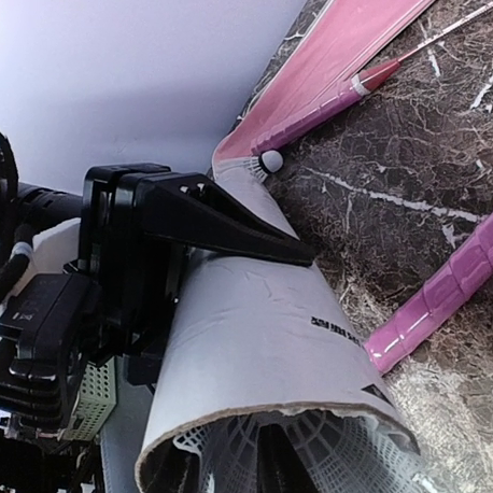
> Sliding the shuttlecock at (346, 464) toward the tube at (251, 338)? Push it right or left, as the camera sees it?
left
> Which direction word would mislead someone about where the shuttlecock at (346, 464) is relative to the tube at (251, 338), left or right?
left
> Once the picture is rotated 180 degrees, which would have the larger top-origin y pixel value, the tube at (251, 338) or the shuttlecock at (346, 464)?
the tube
